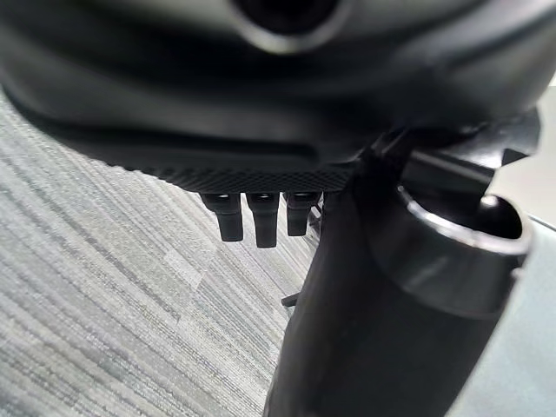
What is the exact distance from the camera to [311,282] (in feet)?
0.251

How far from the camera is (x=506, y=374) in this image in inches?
16.25

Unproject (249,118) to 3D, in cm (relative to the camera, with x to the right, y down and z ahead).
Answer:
(-0.8, -1.9, 5.1)

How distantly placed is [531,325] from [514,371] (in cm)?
7.6

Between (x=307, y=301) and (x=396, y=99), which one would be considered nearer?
(x=396, y=99)

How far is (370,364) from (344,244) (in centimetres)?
2.8

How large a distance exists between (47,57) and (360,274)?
0.069 m

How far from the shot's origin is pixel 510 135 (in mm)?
56

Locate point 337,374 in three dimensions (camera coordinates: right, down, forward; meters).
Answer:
(0.012, 0.038, 0.065)

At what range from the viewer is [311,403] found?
0.071 m

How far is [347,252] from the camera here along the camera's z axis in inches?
2.49

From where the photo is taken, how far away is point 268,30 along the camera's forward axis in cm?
4.0

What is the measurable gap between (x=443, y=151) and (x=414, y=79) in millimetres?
17

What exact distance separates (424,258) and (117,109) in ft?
0.213

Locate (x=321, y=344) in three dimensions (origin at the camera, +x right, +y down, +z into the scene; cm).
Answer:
(0.8, 3.2, 6.8)

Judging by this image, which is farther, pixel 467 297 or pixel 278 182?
pixel 278 182

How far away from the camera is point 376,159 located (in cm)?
6.6

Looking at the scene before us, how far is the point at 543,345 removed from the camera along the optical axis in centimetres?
39.9

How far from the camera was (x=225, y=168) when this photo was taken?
0.222ft
